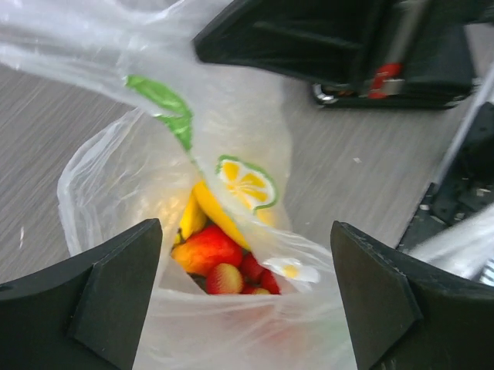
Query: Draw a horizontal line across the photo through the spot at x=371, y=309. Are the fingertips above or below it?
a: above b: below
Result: a
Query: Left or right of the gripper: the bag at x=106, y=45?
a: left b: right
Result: a
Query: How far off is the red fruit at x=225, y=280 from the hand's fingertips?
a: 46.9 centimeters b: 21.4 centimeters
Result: b
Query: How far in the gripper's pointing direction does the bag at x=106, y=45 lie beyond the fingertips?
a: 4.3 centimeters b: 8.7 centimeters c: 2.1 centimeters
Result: a
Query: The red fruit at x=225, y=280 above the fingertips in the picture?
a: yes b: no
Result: b
